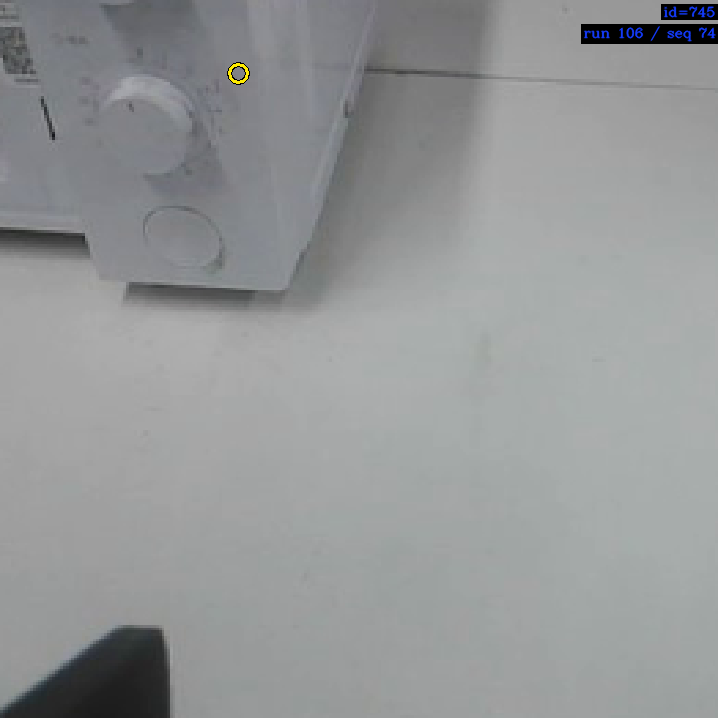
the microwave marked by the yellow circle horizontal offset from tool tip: Left 9.8 centimetres.
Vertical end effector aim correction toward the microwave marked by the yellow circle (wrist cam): Up.
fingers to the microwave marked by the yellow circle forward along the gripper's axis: 36.3 centimetres.
